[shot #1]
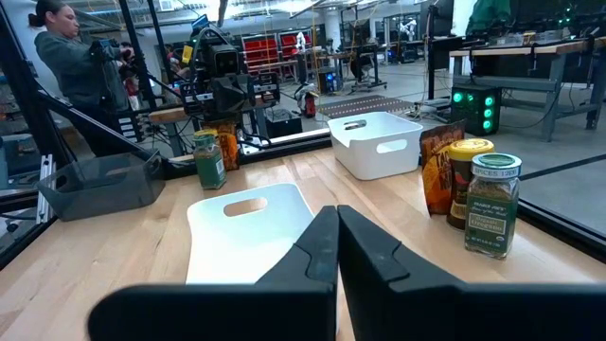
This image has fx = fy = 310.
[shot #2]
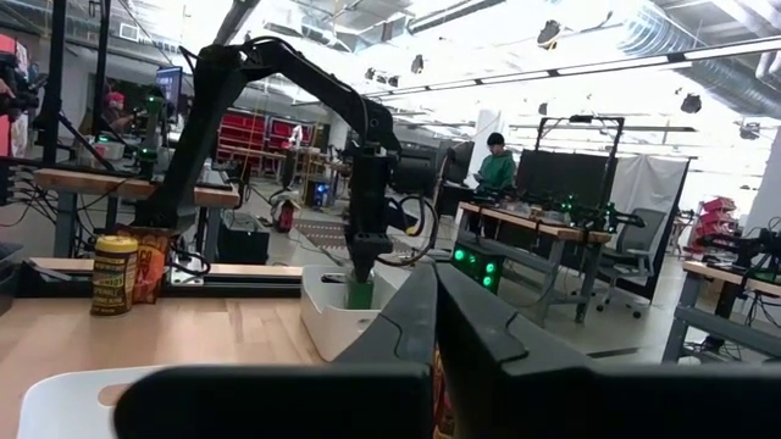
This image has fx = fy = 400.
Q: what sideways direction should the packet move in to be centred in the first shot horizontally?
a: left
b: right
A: a
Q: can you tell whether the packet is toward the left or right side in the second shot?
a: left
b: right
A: a
